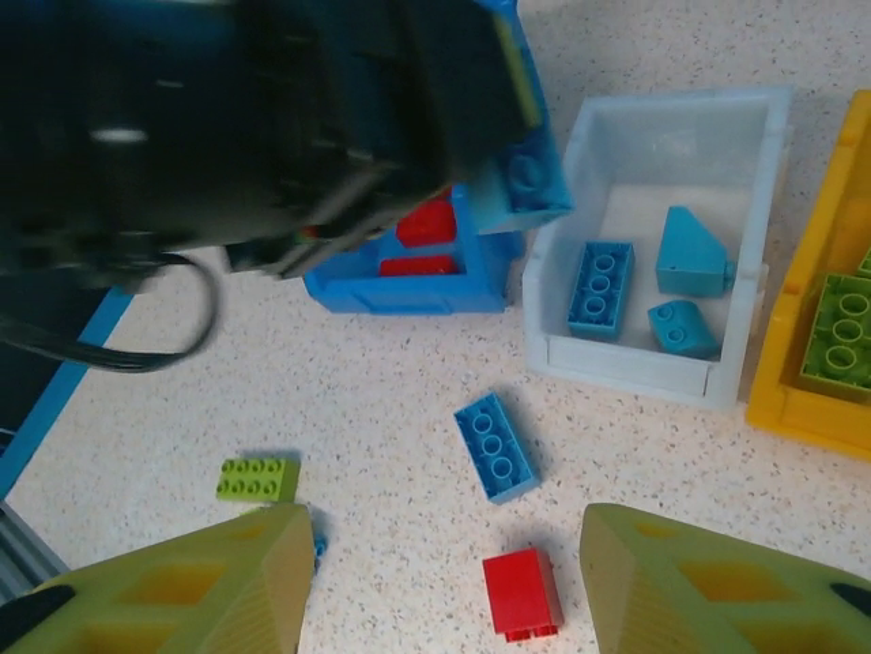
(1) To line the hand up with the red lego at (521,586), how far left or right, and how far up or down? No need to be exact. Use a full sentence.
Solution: Aligning the claw with the red lego at (521,586) in the end effector's frame takes 4 centimetres to the right and 18 centimetres down.
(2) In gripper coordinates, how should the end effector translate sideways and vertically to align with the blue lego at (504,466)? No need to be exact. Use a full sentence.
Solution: The sideways and vertical offset from the gripper's axis to the blue lego at (504,466) is 4 centimetres to the right and 15 centimetres down.
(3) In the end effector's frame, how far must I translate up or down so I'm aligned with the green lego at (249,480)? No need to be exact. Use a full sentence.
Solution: For the arm to point straight at the green lego at (249,480), its up/down shift in the gripper's own frame is 21 centimetres down.
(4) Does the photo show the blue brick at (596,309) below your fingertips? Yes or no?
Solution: No.
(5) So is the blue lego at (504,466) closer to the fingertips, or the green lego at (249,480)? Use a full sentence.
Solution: Weighing the blue lego at (504,466) against the green lego at (249,480), the one closer to the hand is the blue lego.
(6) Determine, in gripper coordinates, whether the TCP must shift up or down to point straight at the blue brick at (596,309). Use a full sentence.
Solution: In the gripper's frame, pointing straight at the blue brick at (596,309) requires the gripper to move down.
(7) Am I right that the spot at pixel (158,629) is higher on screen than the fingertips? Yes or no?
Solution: No.
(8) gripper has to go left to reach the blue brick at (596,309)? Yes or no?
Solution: No.
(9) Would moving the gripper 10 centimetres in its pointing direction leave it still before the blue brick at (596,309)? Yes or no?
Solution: Yes.
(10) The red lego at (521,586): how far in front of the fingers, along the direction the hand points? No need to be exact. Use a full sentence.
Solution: The gripper's remaining advance to be level with the red lego at (521,586) is 13 centimetres.
